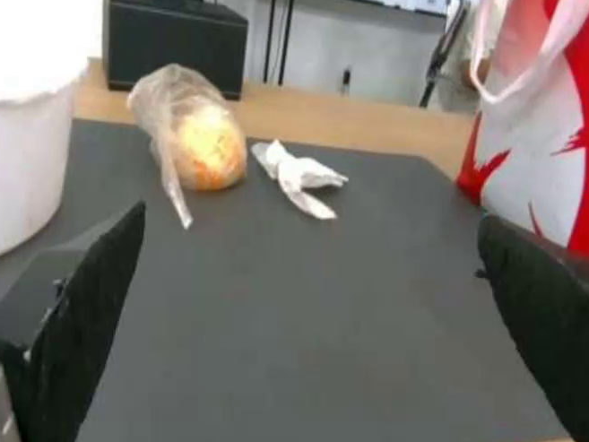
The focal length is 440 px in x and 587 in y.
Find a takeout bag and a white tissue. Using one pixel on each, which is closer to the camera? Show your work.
Takeout bag: at (586, 152), depth ≈ 35.6 cm
White tissue: at (298, 175), depth ≈ 43.2 cm
Comparison: 35.6 < 43.2
Answer: takeout bag
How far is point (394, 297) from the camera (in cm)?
34.4
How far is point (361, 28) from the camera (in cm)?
343.3
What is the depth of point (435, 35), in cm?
362.4
